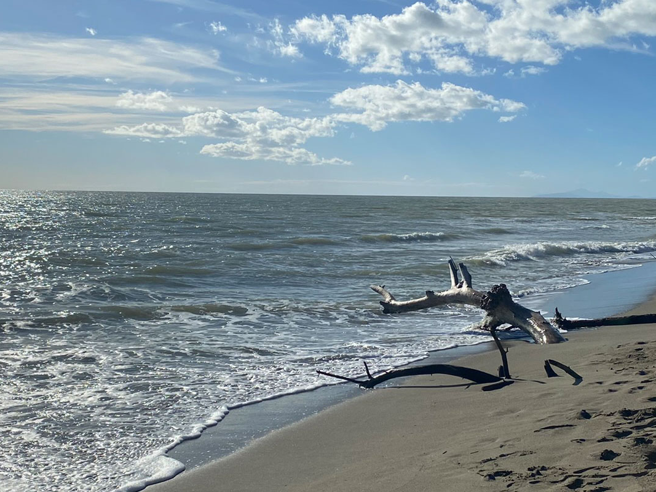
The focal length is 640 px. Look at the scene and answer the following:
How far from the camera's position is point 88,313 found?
10.4m

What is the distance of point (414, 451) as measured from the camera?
3.99 meters

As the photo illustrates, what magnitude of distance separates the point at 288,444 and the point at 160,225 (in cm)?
3449

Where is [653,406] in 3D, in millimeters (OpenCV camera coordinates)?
(2026, 1002, 3872)

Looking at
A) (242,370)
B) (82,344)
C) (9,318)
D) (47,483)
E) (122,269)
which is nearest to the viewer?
(47,483)

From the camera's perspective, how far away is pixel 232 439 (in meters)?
4.83

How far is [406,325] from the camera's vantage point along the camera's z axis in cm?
968

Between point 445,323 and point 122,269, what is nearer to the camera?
point 445,323

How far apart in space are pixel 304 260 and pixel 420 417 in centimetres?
1461

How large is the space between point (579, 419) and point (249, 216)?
152ft

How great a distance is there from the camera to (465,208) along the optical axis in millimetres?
77173

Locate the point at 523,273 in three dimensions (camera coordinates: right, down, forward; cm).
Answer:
(504, 72, 1622)

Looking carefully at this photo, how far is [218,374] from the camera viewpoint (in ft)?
22.1

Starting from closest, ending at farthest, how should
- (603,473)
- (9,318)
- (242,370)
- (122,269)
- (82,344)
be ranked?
(603,473), (242,370), (82,344), (9,318), (122,269)

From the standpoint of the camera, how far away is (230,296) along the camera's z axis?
1251cm

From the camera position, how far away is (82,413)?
5.47 meters

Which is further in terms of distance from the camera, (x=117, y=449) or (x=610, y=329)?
(x=610, y=329)

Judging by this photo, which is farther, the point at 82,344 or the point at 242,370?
the point at 82,344

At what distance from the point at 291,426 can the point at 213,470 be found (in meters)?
0.93

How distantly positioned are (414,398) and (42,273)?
43.1ft

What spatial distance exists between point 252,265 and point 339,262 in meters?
2.56

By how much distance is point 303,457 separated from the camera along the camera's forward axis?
4.32 m

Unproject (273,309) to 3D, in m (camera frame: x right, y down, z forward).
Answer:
(-0.92, 1.09, 11.04)
